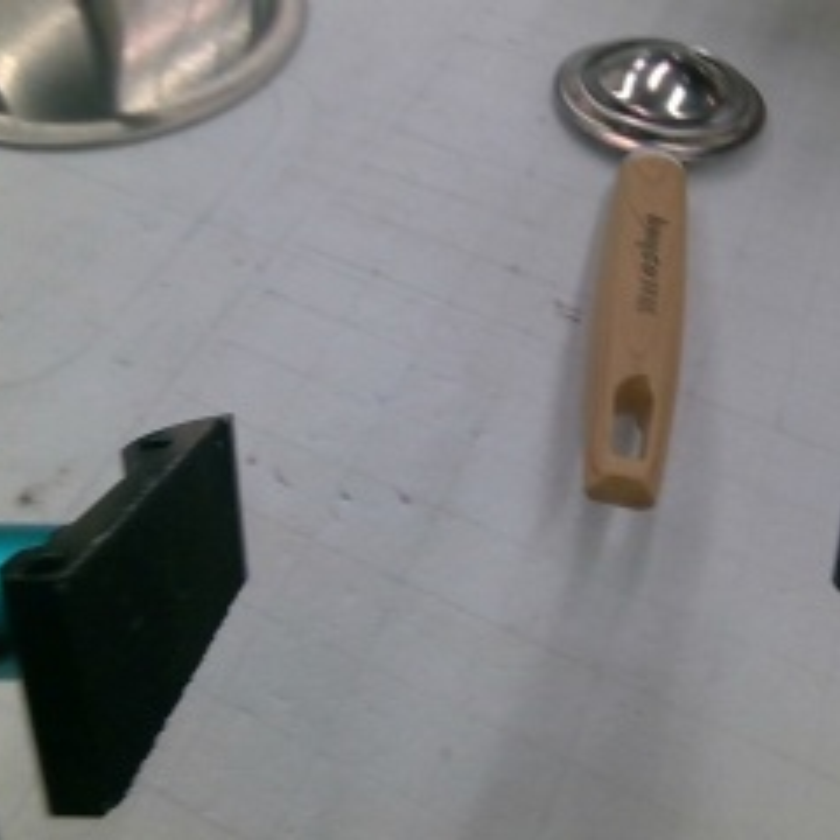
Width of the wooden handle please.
21 mm
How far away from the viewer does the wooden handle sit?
197 mm
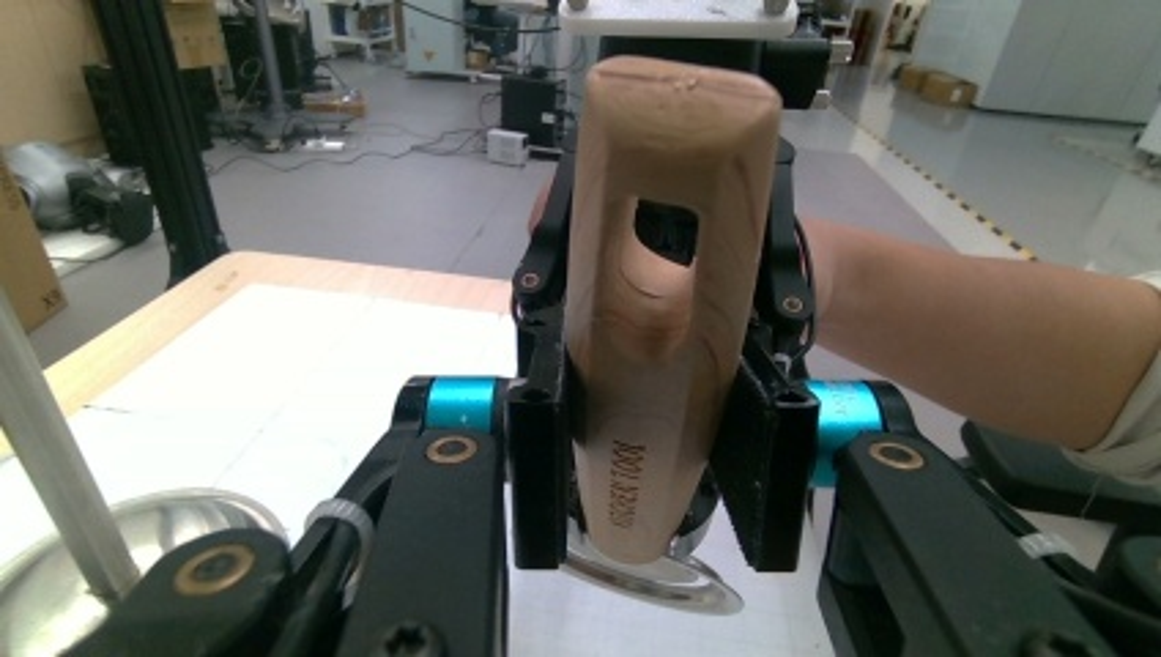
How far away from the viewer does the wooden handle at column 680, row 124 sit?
70 mm
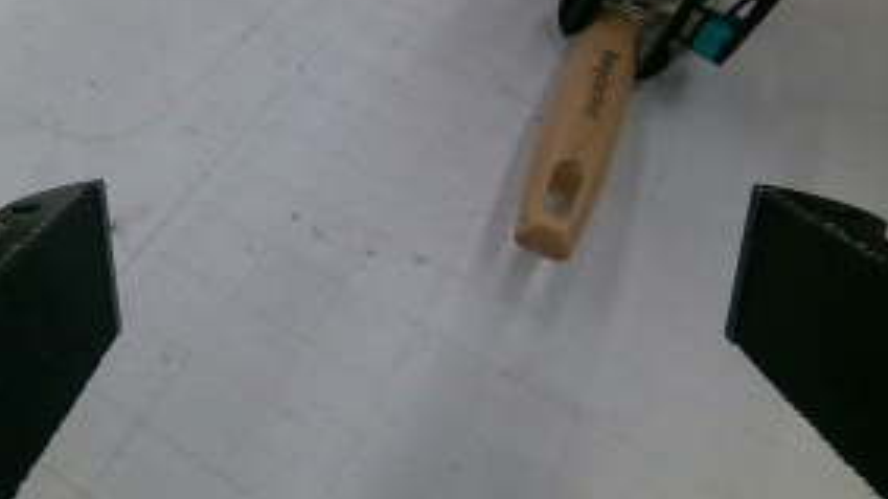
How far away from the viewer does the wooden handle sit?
219 mm
